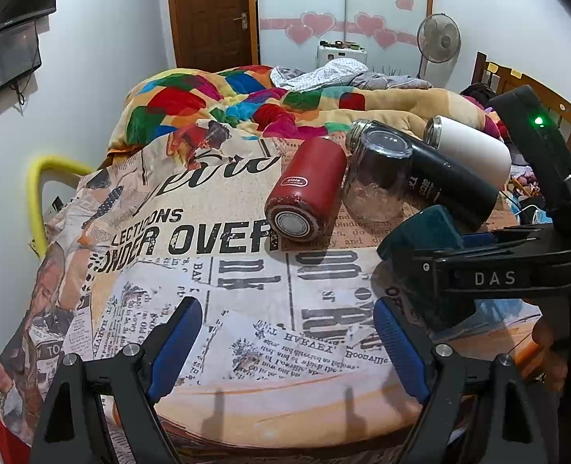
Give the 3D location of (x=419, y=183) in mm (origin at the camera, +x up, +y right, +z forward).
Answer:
(57, 155, 248)

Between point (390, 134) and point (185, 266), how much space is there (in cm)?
24.6

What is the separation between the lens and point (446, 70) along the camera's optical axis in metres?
1.330

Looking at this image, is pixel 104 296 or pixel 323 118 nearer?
pixel 104 296

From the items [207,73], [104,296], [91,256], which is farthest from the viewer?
[207,73]

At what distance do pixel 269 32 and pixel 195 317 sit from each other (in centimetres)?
214.9

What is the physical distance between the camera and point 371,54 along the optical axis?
1.576 meters

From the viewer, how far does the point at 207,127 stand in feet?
1.520

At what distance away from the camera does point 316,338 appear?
177 mm

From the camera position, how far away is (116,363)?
0.196 ft

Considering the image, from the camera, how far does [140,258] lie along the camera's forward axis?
0.771ft

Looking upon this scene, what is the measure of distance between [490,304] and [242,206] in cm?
29.6

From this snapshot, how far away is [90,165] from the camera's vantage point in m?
1.074

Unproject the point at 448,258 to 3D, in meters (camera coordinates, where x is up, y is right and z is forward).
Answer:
(-0.014, 0.085, 0.105)

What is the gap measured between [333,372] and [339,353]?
16 millimetres

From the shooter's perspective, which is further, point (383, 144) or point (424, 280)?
point (383, 144)

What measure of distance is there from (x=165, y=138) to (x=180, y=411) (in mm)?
549

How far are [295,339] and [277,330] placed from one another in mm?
16

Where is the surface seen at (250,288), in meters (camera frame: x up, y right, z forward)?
(-0.050, -0.031, 0.209)

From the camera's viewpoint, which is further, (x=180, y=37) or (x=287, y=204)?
(x=180, y=37)

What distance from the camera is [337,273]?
0.214 meters

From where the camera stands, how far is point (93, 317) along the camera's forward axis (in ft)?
0.703

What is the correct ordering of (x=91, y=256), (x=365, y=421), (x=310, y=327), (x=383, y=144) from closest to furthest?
(x=365, y=421) → (x=310, y=327) → (x=383, y=144) → (x=91, y=256)
